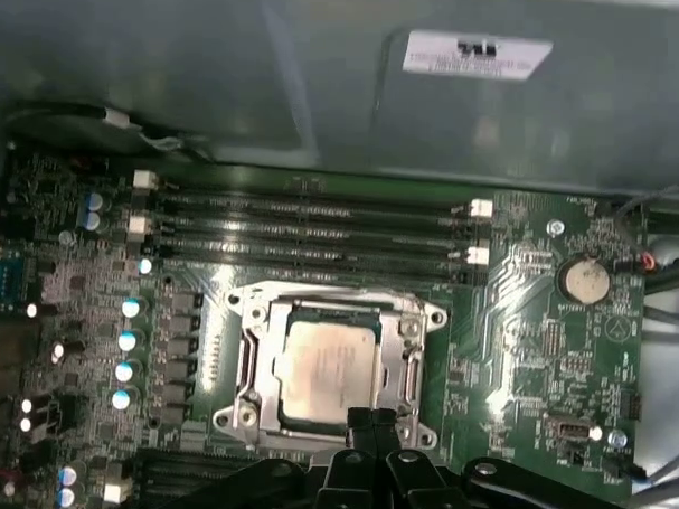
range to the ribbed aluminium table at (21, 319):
No ribbed aluminium table visible
coin battery position in the image:
(582, 280)
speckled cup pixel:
No speckled cup in this image
the spot at (180, 100) distance from lens:
5.8 inches
